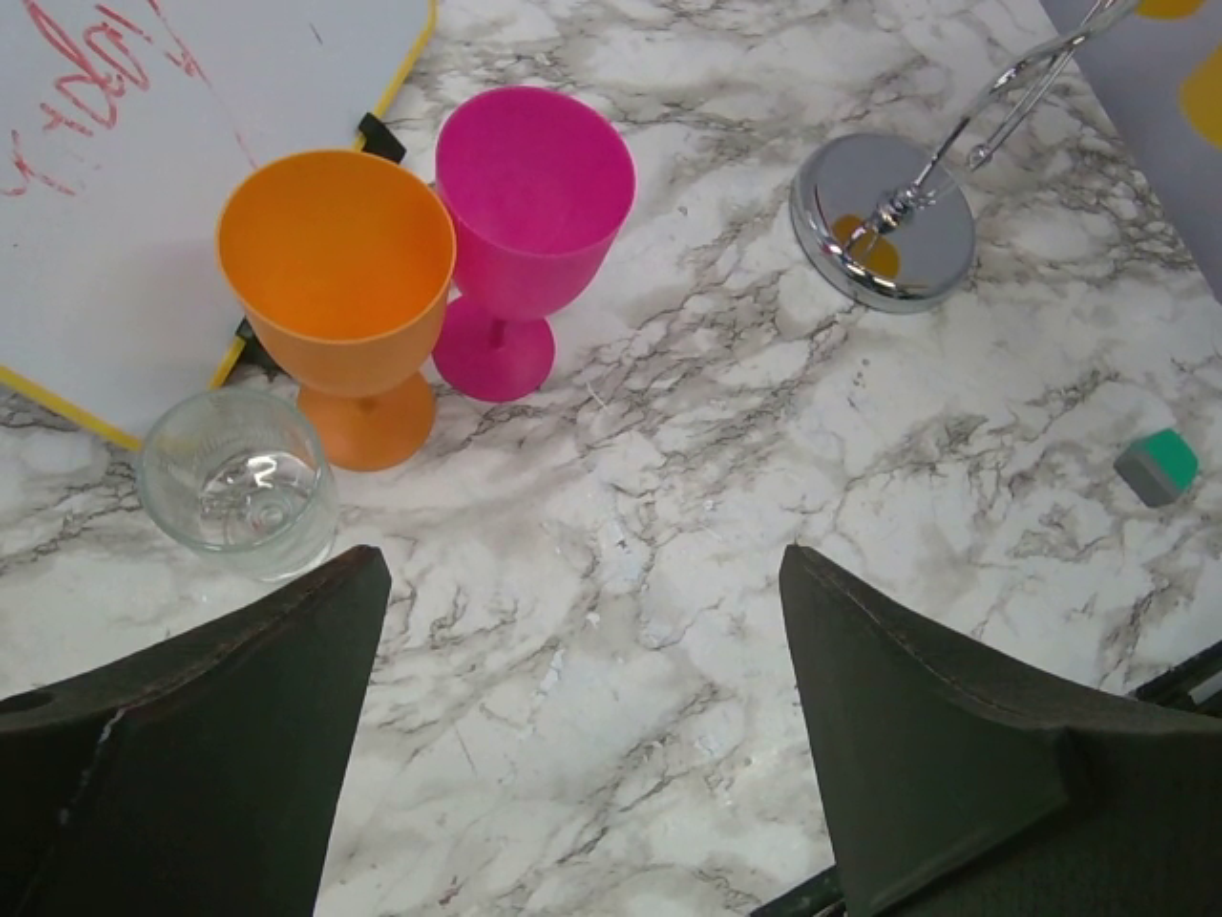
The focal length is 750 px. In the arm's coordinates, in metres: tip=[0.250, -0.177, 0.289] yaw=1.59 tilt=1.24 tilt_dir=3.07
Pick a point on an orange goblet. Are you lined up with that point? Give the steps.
Orange goblet: at (333, 237)
Going straight down, the gripper lands at: (470, 675)
Offset right in the image ≈ -0.081 m
Offset up in the image ≈ 0.168 m
Image right, in the arm's axes = (cos(yaw), sin(yaw)) = (cos(1.59), sin(1.59)) = (-0.019, 1.000)
Image up, in the arm's axes = (-sin(yaw), cos(yaw)) = (-1.000, -0.019)
Move = offset right × image right + offset up × image up = -0.081 × (-0.019, 1.000) + 0.168 × (-1.000, -0.019) = (-0.166, -0.084) m
Goal = tip + move = (0.250, -0.177) + (-0.166, -0.084) = (0.084, -0.261) m
Length of the move = √((-0.166)² + (-0.084)²) = 0.186 m
Lined up (within 0.02 m)? 0.186 ≥ 0.02, so no
